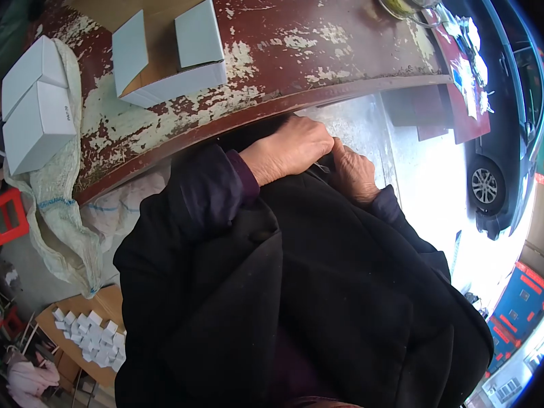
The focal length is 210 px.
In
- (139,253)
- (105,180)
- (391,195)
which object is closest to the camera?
(139,253)

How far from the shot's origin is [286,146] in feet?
0.79

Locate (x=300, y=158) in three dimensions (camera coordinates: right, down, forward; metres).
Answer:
(0.035, -0.054, 0.248)

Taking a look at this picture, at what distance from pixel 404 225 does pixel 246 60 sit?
0.33 m

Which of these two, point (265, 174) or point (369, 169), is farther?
point (369, 169)

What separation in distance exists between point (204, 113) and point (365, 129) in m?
1.01

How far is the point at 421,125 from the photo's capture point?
3.370 feet

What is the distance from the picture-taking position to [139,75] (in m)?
0.20

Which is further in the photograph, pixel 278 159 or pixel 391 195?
pixel 391 195

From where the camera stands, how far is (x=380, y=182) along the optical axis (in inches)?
43.41

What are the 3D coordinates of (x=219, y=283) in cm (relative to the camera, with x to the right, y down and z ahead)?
(-3.8, 5.9, 14.5)

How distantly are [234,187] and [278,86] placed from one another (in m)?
0.15

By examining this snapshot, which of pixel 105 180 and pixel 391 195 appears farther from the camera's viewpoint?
pixel 391 195

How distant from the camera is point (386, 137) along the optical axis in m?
1.08

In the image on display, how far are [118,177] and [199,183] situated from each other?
0.13 meters

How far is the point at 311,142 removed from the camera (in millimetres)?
252

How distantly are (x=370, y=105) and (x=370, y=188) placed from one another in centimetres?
95.7

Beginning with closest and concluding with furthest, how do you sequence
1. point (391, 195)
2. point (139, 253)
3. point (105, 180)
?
point (139, 253), point (105, 180), point (391, 195)

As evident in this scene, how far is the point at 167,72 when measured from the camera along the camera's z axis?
20.4 cm

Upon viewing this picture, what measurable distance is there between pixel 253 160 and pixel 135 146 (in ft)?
0.54

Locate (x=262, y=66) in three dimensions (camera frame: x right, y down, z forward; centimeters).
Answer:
(-0.9, -18.2, 23.4)

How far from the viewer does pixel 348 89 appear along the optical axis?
0.821ft

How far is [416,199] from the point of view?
1.29 metres
